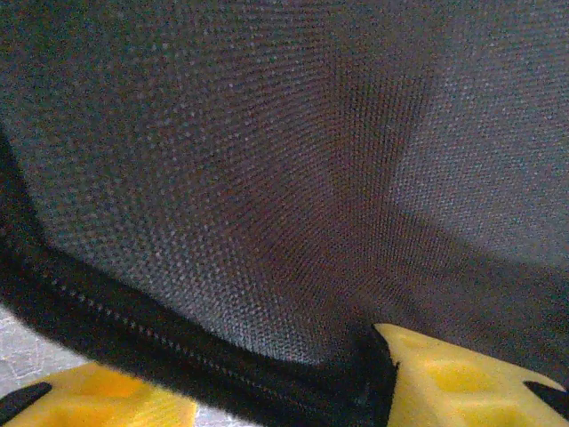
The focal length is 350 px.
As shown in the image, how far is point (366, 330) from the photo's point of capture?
0.099 m

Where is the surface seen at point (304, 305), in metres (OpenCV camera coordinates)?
(0.006, 0.023, 0.087)

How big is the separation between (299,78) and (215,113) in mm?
28

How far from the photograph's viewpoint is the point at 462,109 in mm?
111

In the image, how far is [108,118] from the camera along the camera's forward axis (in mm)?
58

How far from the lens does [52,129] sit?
0.056 m

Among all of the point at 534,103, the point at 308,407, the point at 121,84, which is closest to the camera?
the point at 121,84

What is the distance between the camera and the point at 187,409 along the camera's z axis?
0.264 feet

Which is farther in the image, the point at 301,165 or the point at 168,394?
the point at 301,165

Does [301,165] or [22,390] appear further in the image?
[301,165]

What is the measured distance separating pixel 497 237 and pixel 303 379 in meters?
0.095

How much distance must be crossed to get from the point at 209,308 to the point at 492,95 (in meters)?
0.110

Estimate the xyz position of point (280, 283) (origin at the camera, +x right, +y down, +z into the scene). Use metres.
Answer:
(0.000, 0.016, 0.082)

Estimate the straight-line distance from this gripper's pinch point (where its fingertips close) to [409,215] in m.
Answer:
0.058

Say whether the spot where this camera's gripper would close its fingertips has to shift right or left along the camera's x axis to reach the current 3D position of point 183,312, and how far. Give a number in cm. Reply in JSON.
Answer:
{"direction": "left", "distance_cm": 2.0}

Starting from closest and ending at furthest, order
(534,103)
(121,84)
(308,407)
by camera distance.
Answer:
(121,84) < (308,407) < (534,103)

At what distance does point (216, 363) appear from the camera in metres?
0.069

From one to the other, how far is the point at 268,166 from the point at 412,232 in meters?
0.061

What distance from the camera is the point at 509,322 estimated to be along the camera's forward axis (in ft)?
0.450

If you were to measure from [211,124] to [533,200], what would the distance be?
12.4 centimetres

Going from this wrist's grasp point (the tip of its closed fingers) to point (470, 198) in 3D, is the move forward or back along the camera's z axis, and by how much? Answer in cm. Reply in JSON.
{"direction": "forward", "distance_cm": 2.8}

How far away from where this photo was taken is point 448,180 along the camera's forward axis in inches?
4.58

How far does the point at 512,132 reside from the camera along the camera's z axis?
11.9 centimetres

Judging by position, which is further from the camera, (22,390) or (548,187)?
(548,187)

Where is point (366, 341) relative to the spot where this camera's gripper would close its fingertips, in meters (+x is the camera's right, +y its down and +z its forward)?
(0.022, 0.000, 0.001)

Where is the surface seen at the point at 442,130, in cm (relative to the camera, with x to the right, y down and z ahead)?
(5.2, -2.7, 11.1)
